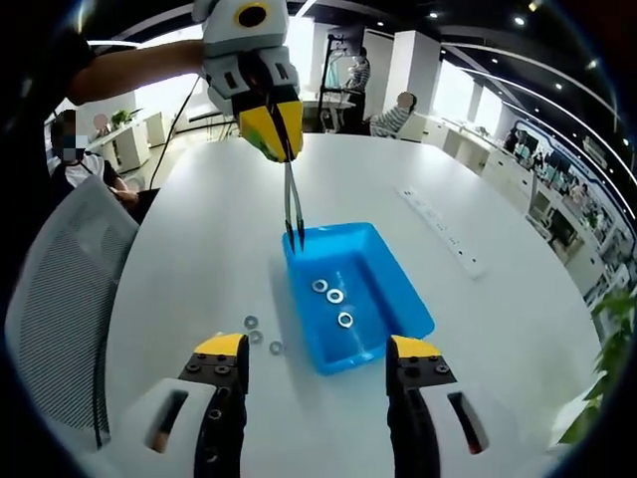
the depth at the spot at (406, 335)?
approx. 208 mm
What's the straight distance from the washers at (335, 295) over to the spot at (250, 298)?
approx. 105 mm
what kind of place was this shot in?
An open-plan office
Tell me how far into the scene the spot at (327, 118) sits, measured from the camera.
approx. 2153 mm
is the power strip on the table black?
No, the power strip on the table is white.
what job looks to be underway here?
Small metal rings are being moved with tweezers between the table and a tray.
